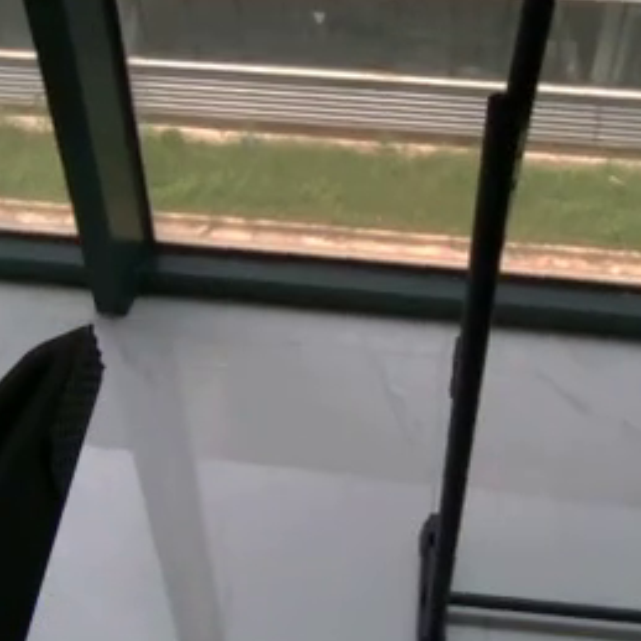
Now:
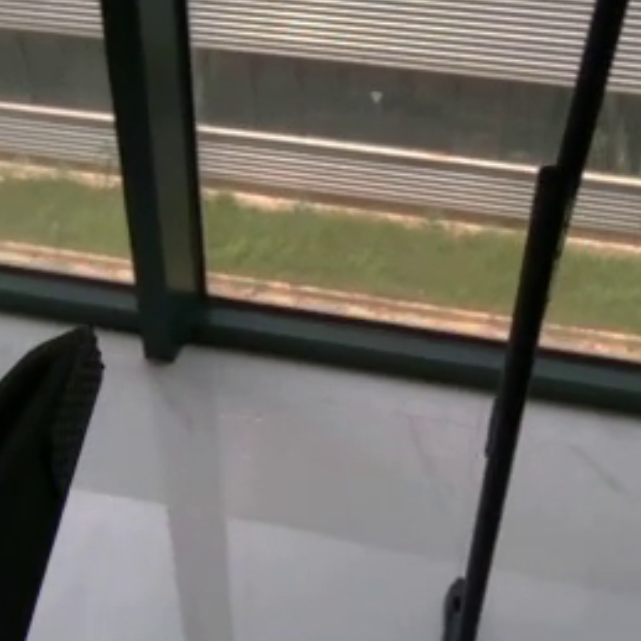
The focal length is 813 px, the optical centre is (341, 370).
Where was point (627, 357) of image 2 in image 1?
[587, 275]
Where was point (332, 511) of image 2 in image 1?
[301, 448]
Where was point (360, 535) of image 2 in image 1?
[330, 471]
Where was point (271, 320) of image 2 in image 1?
[224, 264]
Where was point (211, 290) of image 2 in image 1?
[161, 235]
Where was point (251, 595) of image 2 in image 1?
[225, 538]
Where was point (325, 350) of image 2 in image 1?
[283, 286]
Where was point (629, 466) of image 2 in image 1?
[594, 382]
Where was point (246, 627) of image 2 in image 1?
[223, 570]
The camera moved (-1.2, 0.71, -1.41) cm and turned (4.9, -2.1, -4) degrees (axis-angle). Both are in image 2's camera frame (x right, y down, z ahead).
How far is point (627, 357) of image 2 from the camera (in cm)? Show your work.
Same point in image 1: (587, 275)
Lens distortion: small
With the camera's turn undone = (587, 275) rotated by (-4.9, 2.1, 4) degrees = (622, 363)
Disparity in y = 363 − 357 = 6 px, too small to triangulate
Depth ≈ 135.0 cm
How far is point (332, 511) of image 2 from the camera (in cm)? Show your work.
Same point in image 1: (301, 448)
Lens distortion: small
With the camera's turn undone = (301, 448) rotated by (-4.9, 2.1, 4) degrees = (323, 517)
Disparity in x = 323 − 332 = -9 px, too small to triangulate
Depth ≈ 112.6 cm
